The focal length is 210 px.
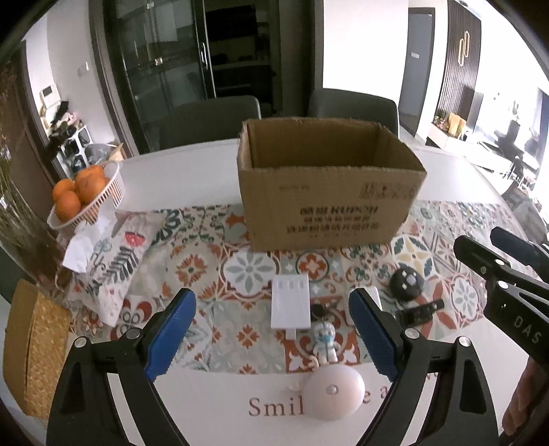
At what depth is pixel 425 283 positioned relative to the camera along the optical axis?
26.8 centimetres

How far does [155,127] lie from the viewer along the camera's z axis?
4.512 ft

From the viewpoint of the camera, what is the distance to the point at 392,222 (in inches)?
10.65

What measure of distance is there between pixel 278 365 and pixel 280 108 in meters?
1.669

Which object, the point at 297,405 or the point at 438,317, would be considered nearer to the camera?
the point at 297,405

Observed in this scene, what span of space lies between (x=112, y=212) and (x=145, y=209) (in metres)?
0.126

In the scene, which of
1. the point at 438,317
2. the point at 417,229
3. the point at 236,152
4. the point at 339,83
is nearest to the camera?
the point at 438,317

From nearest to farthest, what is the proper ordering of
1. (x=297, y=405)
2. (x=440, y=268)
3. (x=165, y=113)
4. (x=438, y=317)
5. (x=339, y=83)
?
(x=297, y=405) < (x=438, y=317) < (x=440, y=268) < (x=339, y=83) < (x=165, y=113)

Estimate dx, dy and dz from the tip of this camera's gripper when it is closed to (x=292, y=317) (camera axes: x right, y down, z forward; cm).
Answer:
(2.4, 6.7, 11.1)

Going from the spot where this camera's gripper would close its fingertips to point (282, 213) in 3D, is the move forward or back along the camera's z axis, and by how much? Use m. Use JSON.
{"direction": "forward", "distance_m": 0.121}

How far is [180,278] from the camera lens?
0.299 meters

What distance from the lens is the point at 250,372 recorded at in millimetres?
213

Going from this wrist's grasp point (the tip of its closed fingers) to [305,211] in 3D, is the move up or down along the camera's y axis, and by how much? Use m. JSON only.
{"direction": "up", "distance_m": 0.061}

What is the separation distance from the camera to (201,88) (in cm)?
117.0

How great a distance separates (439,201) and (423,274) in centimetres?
23.9

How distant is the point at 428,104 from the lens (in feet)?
5.868

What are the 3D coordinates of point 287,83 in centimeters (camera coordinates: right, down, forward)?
(11.3, -109.4, 125.7)

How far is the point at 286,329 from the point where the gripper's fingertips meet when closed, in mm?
131

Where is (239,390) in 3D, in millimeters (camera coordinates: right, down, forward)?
(-39, 187, 198)

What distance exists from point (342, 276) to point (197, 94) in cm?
153.6

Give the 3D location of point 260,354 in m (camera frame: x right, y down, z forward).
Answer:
(-0.015, 0.148, 0.228)

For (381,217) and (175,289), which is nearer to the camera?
(381,217)

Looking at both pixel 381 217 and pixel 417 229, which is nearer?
pixel 381 217

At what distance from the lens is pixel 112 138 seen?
48.45 inches

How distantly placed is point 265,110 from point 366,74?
1.829 meters

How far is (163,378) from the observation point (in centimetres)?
20.1

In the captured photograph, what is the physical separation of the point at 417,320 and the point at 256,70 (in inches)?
125.07
